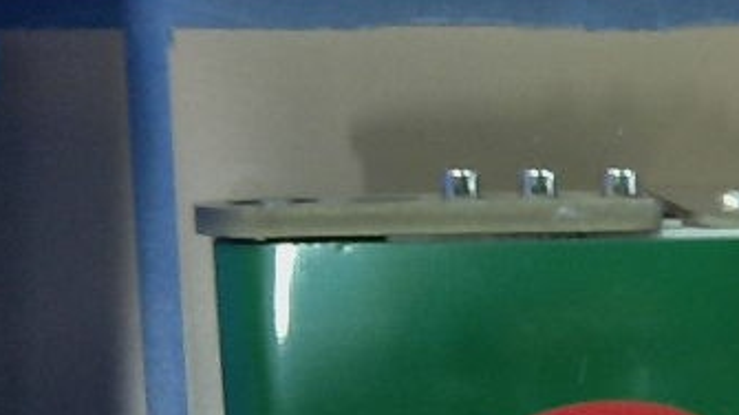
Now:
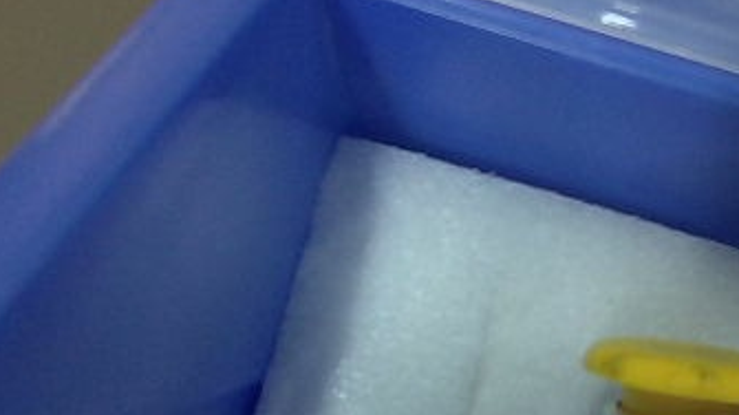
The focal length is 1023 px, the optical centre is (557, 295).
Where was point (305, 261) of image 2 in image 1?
out of view
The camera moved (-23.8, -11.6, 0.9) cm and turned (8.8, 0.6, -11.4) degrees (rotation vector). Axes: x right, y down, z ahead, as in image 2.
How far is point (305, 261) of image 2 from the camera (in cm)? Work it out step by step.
In image 1: out of view, so can't triangulate
Estimated depth ≈ 20.0 cm
